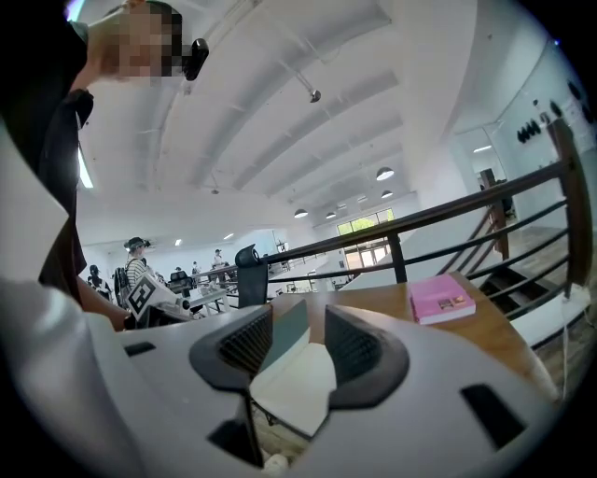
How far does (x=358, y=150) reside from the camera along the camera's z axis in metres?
3.895

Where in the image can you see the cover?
(287,330)

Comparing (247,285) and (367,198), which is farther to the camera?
(367,198)

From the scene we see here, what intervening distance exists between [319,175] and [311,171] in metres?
0.556

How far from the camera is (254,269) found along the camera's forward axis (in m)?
1.069

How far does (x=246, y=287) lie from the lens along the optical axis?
1104 mm

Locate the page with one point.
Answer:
(300, 386)

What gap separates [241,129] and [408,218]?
9.877 ft

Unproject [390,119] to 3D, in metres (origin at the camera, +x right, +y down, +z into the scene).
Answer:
(2.484, -3.179, 2.732)

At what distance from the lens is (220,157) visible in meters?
2.734

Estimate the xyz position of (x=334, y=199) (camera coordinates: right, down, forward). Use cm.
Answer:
(161.8, -167.8, 611.9)

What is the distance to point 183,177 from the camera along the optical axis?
2996 millimetres

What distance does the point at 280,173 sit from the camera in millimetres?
4587

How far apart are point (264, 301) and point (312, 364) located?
2.423 ft

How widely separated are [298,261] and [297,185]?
3462 millimetres

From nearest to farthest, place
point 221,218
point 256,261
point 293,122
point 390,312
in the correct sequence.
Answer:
1. point 390,312
2. point 256,261
3. point 293,122
4. point 221,218

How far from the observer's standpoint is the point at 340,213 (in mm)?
6052

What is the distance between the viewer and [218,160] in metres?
2.784

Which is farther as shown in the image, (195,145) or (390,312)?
(195,145)
